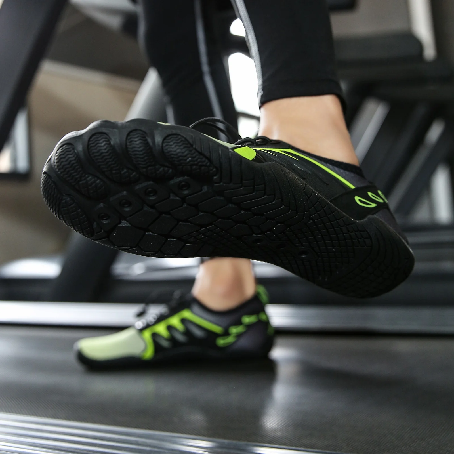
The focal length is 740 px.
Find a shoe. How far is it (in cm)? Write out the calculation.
Location: (226, 203)
Edge pixels: (46, 162), (406, 244)
Size in pixels = sqrt((406 - 46)^2 + (244 - 162)^2) = 369 px
Actual size: about 25.0 cm
Depth = focal length * actual size / size in pixels = 740 * 25.0 / 369 = 50.1 cm
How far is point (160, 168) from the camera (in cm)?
47.4
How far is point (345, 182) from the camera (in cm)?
56.5
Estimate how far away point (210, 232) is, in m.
0.512
